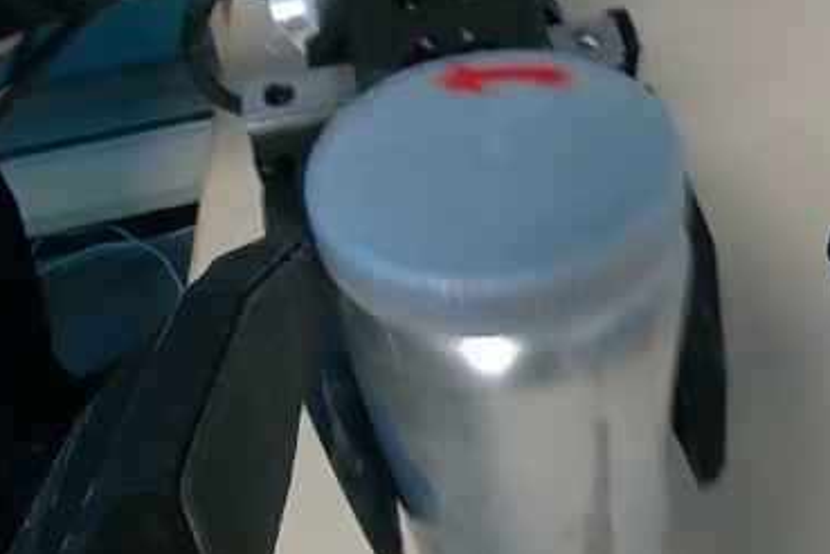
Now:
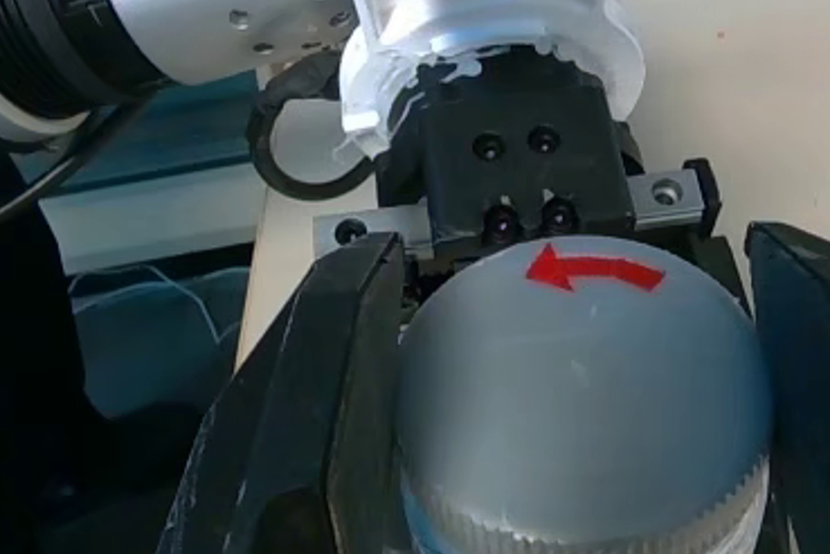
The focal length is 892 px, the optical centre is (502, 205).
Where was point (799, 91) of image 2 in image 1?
[743, 13]
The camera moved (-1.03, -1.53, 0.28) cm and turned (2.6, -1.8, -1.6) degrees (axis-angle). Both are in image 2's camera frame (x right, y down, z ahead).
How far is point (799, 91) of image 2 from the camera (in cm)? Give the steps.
Match in image 1: (743, 13)
Lens distortion: small
With the camera's turn undone = (743, 13) rotated by (-2.6, 1.8, 1.6) degrees = (776, 61)
Shift in y = 61 - 91 = -30 px
Pixels from centre = 61 - 205 = -144 px
Depth = (focal length * move down - pixels from centre * move ahead) / shift = (892 * (-1.53) - (-144) * 0.28) / (-30) = (-1364.76 - (-40.32)) / (-30) = -1324.44 / (-30) = 44.1 cm
